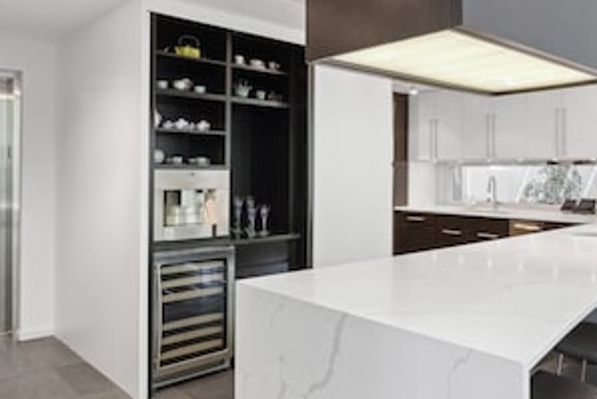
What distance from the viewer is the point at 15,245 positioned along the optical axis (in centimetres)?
434

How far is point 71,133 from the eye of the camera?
4.11 m

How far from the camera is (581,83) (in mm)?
2577

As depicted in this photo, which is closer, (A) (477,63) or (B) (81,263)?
(A) (477,63)

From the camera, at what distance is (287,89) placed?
4.09m

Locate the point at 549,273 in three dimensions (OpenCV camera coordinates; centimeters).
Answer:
(109, 32, 233)

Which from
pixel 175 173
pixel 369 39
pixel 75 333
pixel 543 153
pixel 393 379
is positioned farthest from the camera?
pixel 543 153

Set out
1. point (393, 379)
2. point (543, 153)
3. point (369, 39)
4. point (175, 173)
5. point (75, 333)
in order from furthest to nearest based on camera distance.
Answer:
point (543, 153) → point (75, 333) → point (175, 173) → point (369, 39) → point (393, 379)

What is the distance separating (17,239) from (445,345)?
12.6ft

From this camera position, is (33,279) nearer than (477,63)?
No

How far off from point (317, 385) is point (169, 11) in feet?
7.83

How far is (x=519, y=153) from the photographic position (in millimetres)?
5760

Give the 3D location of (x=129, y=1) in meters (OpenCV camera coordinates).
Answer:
(-1.02, -1.22, 3.28)

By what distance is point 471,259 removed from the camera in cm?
273

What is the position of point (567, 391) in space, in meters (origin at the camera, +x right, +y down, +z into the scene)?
(0.86, 0.60, 1.72)

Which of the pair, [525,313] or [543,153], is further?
[543,153]

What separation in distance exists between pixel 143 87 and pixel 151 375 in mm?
1689

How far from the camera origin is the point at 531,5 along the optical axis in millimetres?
1892

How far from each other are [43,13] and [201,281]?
2.06 m

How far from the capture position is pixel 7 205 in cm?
438

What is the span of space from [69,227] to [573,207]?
15.6 ft

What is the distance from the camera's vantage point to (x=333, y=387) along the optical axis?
181 centimetres

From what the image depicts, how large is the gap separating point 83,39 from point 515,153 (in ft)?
14.4
